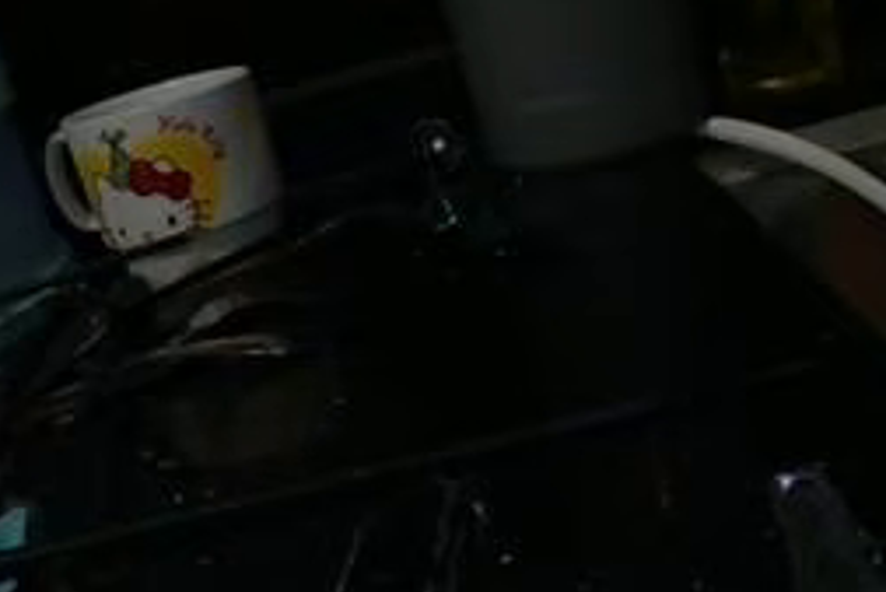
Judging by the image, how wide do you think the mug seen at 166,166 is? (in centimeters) I'd put it at 7.9 cm.
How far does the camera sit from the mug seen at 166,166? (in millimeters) 624 mm.
